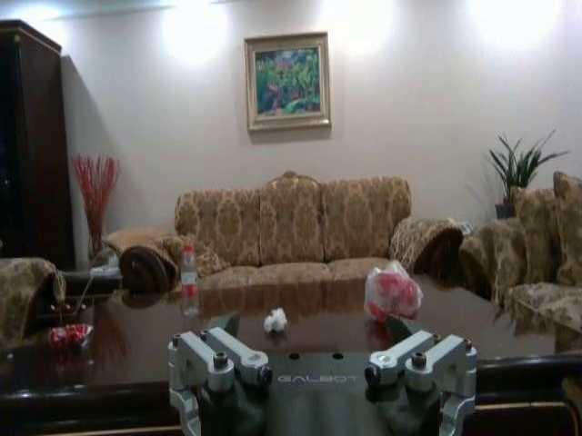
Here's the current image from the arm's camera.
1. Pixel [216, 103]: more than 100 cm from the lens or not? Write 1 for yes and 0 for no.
1
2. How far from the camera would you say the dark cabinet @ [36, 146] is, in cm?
~249.2 cm
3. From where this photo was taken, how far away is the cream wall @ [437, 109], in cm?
~266.4 cm
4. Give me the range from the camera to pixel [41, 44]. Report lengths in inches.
~101.2 in
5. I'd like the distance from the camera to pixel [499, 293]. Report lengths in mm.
~1433 mm
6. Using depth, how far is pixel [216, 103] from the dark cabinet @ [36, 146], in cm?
~153.3 cm
